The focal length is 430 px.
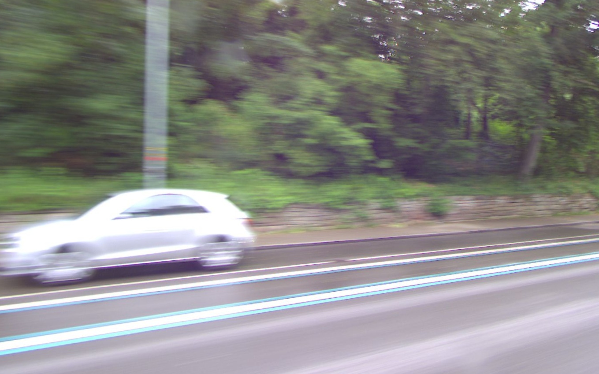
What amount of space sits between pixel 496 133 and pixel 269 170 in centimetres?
1901

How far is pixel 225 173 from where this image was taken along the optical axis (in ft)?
43.7

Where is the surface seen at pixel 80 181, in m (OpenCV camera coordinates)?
(-5.46, -0.13, 10.97)

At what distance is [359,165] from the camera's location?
680 inches

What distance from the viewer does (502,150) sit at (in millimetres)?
24797

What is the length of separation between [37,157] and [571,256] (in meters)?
13.7

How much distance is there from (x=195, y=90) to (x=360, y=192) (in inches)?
244

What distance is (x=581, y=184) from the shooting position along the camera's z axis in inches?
840

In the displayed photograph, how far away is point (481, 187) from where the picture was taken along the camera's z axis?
17.5m

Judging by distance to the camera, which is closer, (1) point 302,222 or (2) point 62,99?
(2) point 62,99

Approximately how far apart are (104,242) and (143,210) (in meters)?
0.76

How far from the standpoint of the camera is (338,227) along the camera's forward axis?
13030 mm

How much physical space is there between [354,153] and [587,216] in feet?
32.2

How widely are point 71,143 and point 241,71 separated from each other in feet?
18.2

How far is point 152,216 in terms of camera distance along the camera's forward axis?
7394 millimetres

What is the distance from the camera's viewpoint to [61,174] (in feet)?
40.0

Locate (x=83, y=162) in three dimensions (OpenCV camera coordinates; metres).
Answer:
(-6.41, -0.70, 13.07)

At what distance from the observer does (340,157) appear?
1694cm

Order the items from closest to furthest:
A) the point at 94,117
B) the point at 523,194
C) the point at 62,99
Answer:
the point at 94,117 → the point at 62,99 → the point at 523,194

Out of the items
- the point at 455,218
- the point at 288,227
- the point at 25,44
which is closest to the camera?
the point at 25,44

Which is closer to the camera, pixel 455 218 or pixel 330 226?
pixel 330 226

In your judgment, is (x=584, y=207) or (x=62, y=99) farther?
(x=584, y=207)

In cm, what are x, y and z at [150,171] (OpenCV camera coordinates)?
(-409, -41, 1207)
